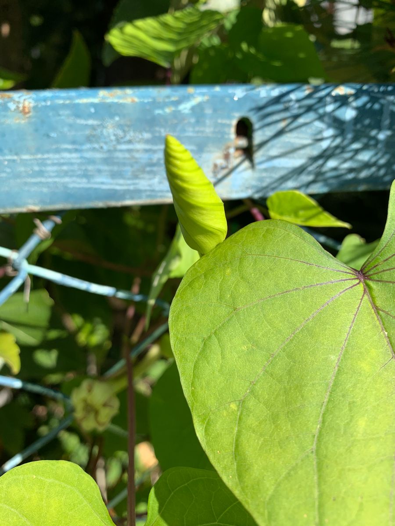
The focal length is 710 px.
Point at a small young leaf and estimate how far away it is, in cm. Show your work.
Pixel: (194, 199)
Endpoints: (169, 135), (212, 247)
Apparent size = √((212 - 169)² + (247 - 135)²) = 120 px
Actual size ≈ 4.8 cm
Depth = focal length · actual size / apparent size = 710 · 4.8 / 120 = 28.4 cm
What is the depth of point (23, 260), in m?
0.357
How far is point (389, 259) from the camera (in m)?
0.287
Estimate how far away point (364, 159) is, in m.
0.373
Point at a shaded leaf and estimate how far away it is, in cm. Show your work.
Pixel: (261, 58)
Endpoints: (192, 69), (315, 52)
Apparent size = √((315 - 192)² + (69 - 52)²) = 124 px
Actual size ≈ 7.0 cm
Depth = focal length · actual size / apparent size = 710 · 7.0 / 124 = 40.1 cm
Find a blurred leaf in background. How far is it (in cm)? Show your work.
Pixel: (163, 34)
Endpoints: (112, 45), (220, 20)
Apparent size = √((220 - 112)² + (45 - 20)²) = 111 px
Actual size ≈ 6.1 cm
Depth = focal length · actual size / apparent size = 710 · 6.1 / 111 = 39.0 cm
